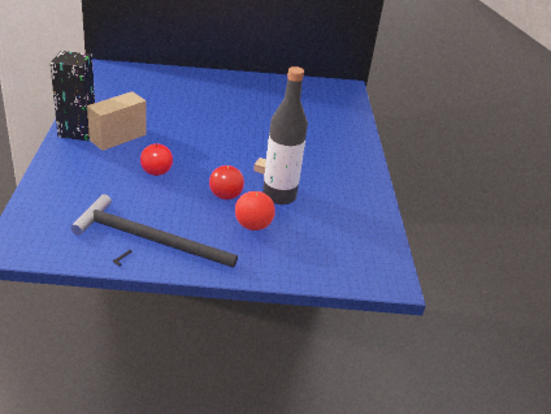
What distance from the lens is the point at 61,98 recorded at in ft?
4.712

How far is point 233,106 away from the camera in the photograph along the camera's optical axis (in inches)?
67.45

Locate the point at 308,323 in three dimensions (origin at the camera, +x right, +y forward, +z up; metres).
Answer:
(0.117, 2.328, -0.416)

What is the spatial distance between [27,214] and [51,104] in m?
1.390

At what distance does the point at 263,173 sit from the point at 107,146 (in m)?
0.376

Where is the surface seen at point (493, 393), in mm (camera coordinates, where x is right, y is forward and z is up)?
(708, 2182, -607)

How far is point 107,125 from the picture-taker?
1447mm

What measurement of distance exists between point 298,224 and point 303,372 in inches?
37.95

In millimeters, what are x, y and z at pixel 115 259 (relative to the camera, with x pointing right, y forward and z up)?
(-301, 1183, -99)

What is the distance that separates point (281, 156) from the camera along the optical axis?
51.60 inches

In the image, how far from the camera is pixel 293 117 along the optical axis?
4.153ft

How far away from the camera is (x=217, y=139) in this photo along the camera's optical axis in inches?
61.72

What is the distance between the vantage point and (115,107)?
1.454 meters

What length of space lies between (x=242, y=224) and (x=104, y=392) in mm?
1018

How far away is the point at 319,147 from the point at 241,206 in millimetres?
393

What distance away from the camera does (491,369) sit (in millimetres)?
2264

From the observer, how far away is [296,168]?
1.340 metres

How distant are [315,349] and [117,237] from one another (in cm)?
117.1
